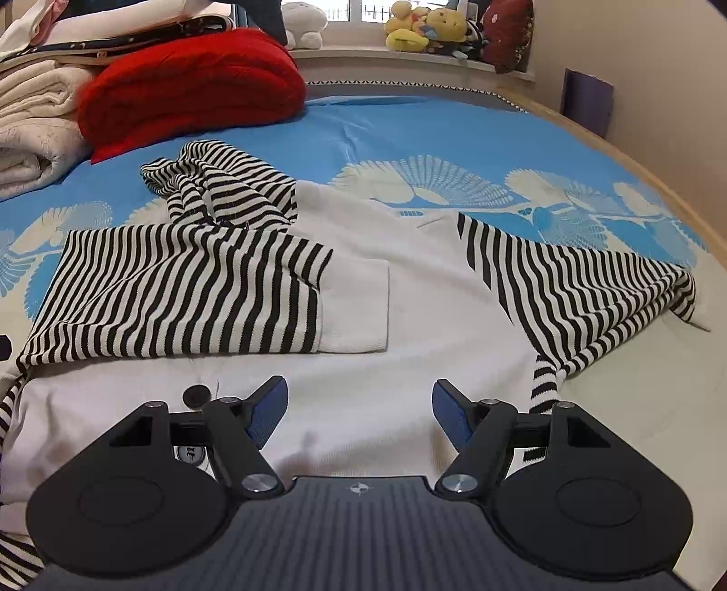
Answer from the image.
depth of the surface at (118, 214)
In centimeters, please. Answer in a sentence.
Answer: The camera sees the surface at (118, 214) at a depth of 42.7 cm.
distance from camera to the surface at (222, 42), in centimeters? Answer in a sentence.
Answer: Along the camera's viewing axis, the surface at (222, 42) is 55.1 cm out.
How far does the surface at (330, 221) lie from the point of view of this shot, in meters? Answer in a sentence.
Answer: In camera coordinates, the surface at (330, 221) has a depth of 0.374 m.
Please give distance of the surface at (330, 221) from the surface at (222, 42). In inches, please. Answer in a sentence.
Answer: The vector from the surface at (330, 221) to the surface at (222, 42) has a length of 23.7 in.
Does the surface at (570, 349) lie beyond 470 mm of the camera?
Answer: No.
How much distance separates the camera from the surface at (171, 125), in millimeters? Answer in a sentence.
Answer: The z-distance from the camera to the surface at (171, 125) is 634 mm.
